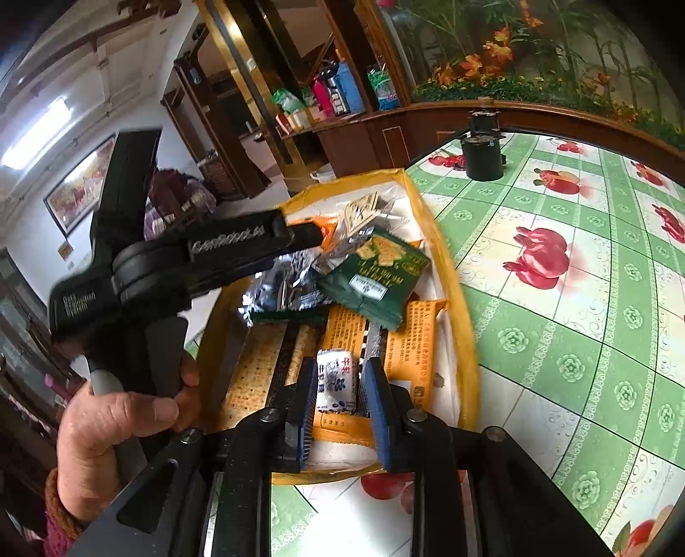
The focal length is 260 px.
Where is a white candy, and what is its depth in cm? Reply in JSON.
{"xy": [336, 377], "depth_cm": 13.3}
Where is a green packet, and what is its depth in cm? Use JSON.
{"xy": [377, 274], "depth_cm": 15.7}
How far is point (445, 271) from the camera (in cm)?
15.1
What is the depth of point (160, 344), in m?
0.109
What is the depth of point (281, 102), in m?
1.456
